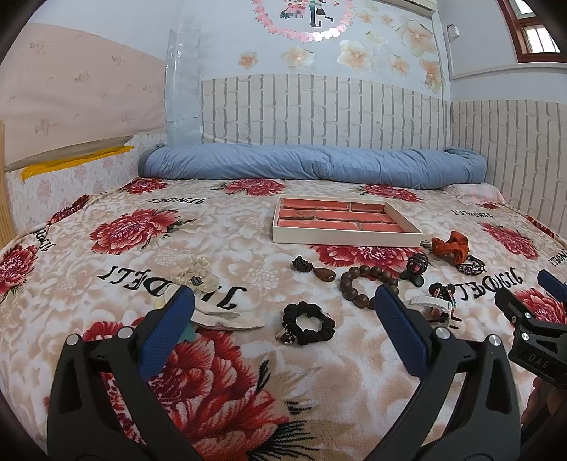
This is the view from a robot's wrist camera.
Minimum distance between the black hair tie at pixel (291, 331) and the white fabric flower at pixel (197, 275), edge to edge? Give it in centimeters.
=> 10.4
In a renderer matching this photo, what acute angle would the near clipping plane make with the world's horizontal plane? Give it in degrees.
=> 65
